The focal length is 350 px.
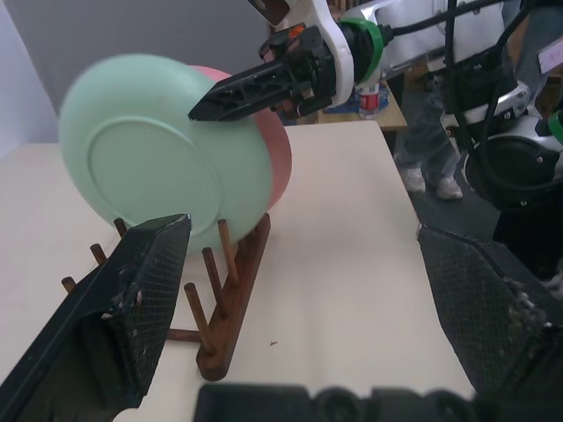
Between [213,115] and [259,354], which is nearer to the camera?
[213,115]

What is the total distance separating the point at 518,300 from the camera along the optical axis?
0.063 metres

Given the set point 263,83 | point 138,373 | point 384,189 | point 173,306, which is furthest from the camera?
point 384,189

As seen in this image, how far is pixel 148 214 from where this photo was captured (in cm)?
30.0

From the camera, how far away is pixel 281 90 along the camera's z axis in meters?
0.235

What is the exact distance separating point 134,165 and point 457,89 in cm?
28.3

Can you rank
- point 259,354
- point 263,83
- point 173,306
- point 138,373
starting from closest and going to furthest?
point 138,373 → point 173,306 → point 263,83 → point 259,354

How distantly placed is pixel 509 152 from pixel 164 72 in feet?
0.985

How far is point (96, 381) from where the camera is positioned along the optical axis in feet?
0.199

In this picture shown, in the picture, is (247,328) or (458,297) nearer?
(458,297)

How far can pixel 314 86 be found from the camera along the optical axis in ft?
0.782

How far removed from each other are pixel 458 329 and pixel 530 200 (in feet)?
1.009

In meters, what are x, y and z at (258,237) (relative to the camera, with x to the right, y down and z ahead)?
(-0.027, 0.030, 0.408)

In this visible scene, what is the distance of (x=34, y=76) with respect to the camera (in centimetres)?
80.9

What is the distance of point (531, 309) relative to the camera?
0.199 ft

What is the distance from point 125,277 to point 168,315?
0.077ft

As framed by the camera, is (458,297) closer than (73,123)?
Yes

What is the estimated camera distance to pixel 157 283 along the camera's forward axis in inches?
2.99

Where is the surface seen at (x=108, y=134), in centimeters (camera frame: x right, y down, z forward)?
(-13.0, -5.8, 25.9)

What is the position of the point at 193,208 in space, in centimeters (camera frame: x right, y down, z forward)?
(-7.4, -0.3, 29.3)

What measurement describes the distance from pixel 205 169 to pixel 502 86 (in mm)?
263

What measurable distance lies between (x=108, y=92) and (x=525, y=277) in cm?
26.3

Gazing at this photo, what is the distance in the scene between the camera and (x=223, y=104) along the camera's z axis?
235 millimetres
